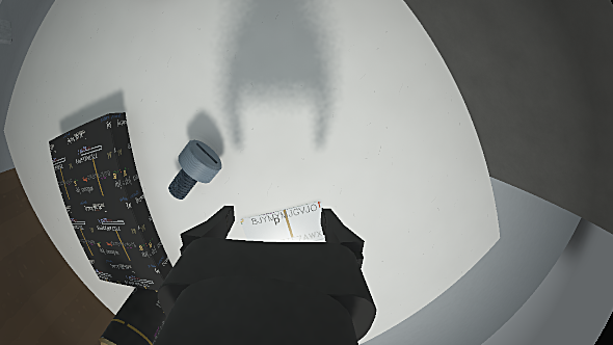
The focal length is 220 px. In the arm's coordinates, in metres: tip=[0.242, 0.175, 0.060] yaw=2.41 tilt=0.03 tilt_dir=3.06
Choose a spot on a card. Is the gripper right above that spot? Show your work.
Card: pixel (287, 224)
Where the gripper would land: (279, 190)
Error right in the picture ≈ 0.009 m
Error up in the picture ≈ -0.038 m
Picture right, in the arm's axes = (cos(yaw), sin(yaw)) = (cos(2.41), sin(2.41)) = (-0.744, 0.668)
Picture up, in the arm's axes = (-sin(yaw), cos(yaw)) = (-0.668, -0.744)
Move = error right * picture right + error up * picture up = 0.009 * (-0.744, 0.668) + (-0.038) * (-0.668, -0.744) = (0.019, 0.034) m
Target = tip + move = (0.242, 0.175) + (0.019, 0.034) = (0.261, 0.209) m
Distance to move = sqrt(0.019^2 + 0.034^2) = 0.039 m
Lined up (within 0.02 m)? 0.039 >= 0.02, so no
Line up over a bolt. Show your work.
Bolt: pixel (194, 168)
Where the gripper would land: (279, 190)
Error right in the picture ≈ -0.068 m
Error up in the picture ≈ 0.030 m
Picture right, in the arm's axes = (cos(yaw), sin(yaw)) = (cos(2.41), sin(2.41)) = (-0.744, 0.668)
Picture up, in the arm's axes = (-sin(yaw), cos(yaw)) = (-0.668, -0.744)
Move = error right * picture right + error up * picture up = -0.068 * (-0.744, 0.668) + 0.030 * (-0.668, -0.744) = (0.031, -0.068) m
Target = tip + move = (0.242, 0.175) + (0.031, -0.068) = (0.273, 0.107) m
Distance to move = sqrt(0.031^2 + (-0.068)^2) = 0.075 m
Lined up to begin with (within 0.02 m)? 0.075 >= 0.02, so no
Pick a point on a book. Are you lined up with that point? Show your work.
Book: pixel (109, 203)
Where the gripper would land: (279, 190)
Error right in the picture ≈ -0.191 m
Error up in the picture ≈ -0.016 m
Picture right, in the arm's axes = (cos(yaw), sin(yaw)) = (cos(2.41), sin(2.41)) = (-0.744, 0.668)
Picture up, in the arm's axes = (-sin(yaw), cos(yaw)) = (-0.668, -0.744)
Move = error right * picture right + error up * picture up = -0.191 * (-0.744, 0.668) + (-0.016) * (-0.668, -0.744) = (0.153, -0.116) m
Target = tip + move = (0.242, 0.175) + (0.153, -0.116) = (0.395, 0.059) m
Distance to move = sqrt(0.153^2 + (-0.116)^2) = 0.192 m
Lined up (within 0.02 m)? 0.192 >= 0.02, so no
